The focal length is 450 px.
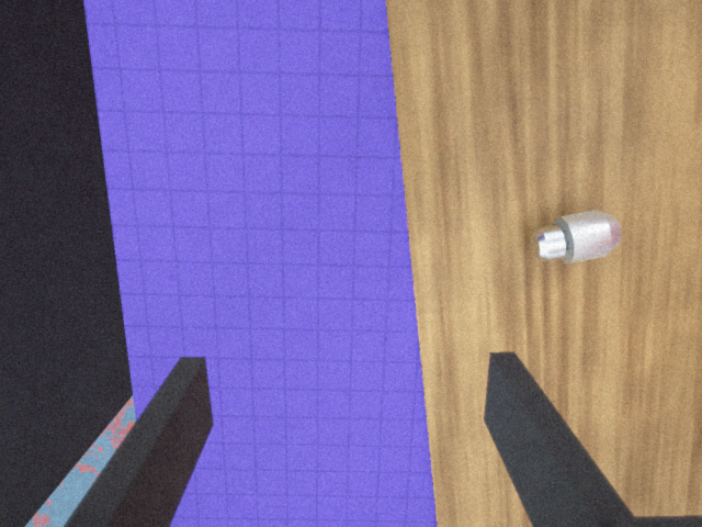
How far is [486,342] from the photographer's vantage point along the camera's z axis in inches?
10.09

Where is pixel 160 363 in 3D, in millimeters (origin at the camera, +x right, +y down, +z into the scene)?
(-110, 58, 262)

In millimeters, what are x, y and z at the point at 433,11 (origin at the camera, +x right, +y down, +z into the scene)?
(38, -117, 209)

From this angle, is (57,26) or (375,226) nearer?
(375,226)

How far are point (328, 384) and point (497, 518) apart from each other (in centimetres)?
14.5

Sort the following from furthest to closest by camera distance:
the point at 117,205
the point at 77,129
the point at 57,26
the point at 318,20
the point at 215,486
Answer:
1. the point at 77,129
2. the point at 57,26
3. the point at 215,486
4. the point at 117,205
5. the point at 318,20

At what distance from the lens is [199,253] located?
0.797ft

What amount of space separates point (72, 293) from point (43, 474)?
0.243 meters

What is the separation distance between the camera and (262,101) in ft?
0.727

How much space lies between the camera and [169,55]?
21.6 cm

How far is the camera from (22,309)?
55.4cm

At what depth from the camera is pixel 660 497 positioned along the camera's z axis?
0.942 ft

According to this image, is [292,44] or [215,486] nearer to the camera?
[292,44]

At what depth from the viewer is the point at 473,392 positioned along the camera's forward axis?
265 millimetres

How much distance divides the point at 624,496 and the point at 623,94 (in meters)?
0.243

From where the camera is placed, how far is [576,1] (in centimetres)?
20.8

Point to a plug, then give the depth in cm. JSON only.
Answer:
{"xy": [577, 237], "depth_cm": 21.5}

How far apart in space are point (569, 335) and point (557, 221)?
0.070 metres
